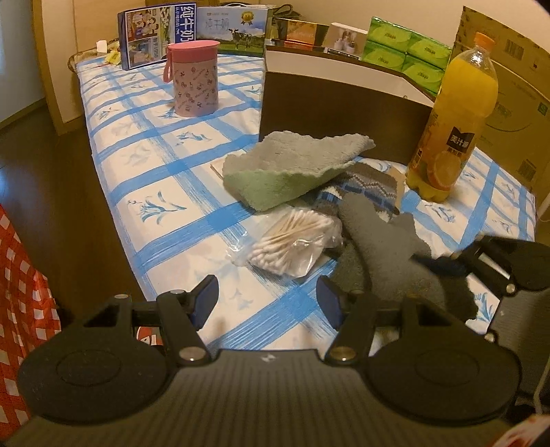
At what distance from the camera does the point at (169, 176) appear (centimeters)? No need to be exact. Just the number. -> 31
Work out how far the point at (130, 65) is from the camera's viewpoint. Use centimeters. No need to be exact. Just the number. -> 66
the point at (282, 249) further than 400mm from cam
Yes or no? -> no
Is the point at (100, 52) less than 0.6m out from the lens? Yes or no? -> no
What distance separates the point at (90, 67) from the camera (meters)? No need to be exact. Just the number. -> 0.72
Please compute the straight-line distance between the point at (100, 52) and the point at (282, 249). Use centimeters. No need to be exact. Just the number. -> 147
